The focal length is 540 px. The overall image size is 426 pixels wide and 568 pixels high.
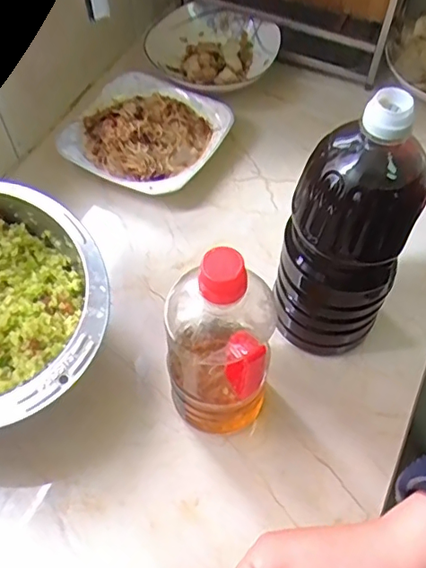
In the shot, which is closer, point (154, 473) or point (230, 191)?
point (154, 473)

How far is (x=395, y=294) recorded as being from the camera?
62.1 centimetres

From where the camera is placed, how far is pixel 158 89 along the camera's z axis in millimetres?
773

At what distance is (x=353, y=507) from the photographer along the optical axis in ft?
1.597

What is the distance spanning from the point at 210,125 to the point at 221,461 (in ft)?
1.491

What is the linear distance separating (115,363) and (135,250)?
151 millimetres

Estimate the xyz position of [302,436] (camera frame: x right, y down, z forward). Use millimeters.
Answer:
(89, 152, 528)

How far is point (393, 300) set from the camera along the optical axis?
2.020 ft

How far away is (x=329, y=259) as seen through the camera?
44.3 cm

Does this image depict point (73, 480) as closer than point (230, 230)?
Yes

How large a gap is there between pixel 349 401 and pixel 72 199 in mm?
442

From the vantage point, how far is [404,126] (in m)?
0.361

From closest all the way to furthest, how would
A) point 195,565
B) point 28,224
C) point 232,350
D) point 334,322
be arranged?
1. point 232,350
2. point 195,565
3. point 334,322
4. point 28,224

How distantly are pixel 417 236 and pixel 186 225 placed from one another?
0.288 m

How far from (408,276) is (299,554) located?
44.4 centimetres

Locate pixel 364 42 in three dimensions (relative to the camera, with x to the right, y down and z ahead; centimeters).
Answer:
(22.4, -35.5, 79.9)

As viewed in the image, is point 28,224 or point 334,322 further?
point 28,224

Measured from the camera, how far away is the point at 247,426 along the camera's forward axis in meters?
0.527

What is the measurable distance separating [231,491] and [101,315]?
204mm

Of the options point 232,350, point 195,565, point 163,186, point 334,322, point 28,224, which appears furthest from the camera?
point 163,186

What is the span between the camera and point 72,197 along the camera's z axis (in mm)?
727

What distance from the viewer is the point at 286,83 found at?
85.7 cm

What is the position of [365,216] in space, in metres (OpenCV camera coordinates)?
(0.114, -0.050, 0.399)
